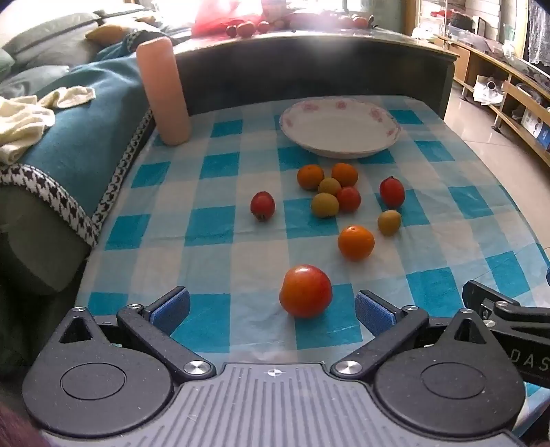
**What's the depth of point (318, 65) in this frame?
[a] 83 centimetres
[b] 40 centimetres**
b

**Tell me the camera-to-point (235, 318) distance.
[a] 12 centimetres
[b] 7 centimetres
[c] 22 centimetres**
c

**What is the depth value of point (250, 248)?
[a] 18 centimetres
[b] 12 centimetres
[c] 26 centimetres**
c

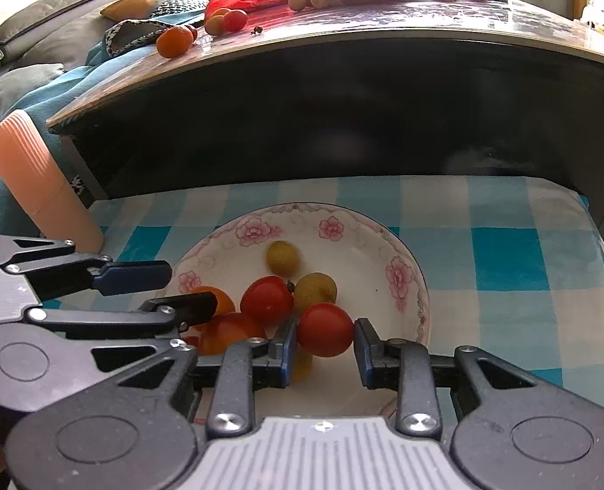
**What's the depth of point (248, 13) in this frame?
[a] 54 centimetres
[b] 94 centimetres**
a

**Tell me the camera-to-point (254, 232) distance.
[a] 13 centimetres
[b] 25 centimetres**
b

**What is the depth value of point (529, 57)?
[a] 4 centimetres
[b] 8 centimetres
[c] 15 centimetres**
c

